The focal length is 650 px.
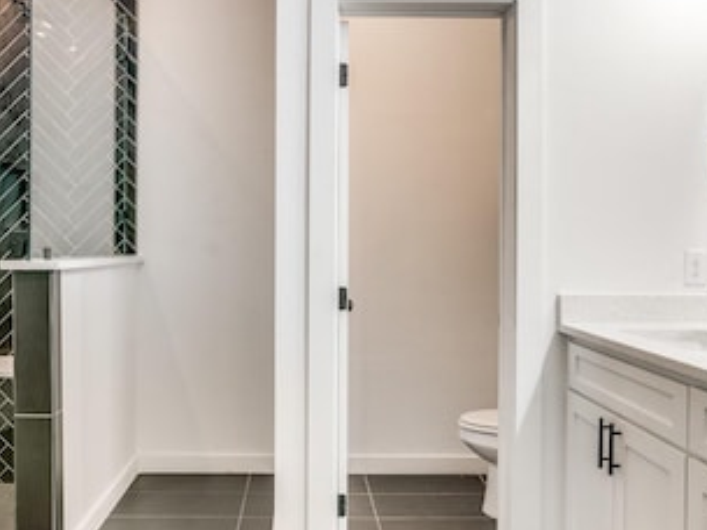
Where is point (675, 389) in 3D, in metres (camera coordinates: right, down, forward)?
(0.76, 0.30, 1.62)

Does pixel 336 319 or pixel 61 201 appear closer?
pixel 336 319

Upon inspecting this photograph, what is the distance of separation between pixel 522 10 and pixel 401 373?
1748 mm

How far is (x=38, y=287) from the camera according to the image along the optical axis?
2041mm

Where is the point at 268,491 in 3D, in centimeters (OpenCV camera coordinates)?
(-40, 103, 296)

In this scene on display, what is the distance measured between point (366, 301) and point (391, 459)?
782mm

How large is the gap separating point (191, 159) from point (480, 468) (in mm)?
2065

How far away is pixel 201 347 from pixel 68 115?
1.24 metres

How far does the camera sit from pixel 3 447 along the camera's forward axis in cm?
267

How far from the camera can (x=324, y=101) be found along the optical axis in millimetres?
2134

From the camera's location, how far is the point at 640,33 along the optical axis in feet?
7.43

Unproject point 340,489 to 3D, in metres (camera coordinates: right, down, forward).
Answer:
(-0.05, 0.78, 2.28)

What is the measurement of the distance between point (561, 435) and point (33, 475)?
175cm

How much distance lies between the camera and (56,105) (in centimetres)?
254

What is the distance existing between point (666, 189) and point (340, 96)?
1.16m

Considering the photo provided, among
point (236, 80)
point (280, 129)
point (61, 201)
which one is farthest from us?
point (236, 80)

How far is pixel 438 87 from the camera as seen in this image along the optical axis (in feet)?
10.4

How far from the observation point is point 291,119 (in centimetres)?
215

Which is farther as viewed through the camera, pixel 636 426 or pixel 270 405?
pixel 270 405

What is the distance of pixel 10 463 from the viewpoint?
2.66 metres

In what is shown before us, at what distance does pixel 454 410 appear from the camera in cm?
323

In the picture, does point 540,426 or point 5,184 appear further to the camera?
point 5,184

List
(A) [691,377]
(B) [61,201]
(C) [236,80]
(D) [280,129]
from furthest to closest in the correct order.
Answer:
(C) [236,80], (B) [61,201], (D) [280,129], (A) [691,377]
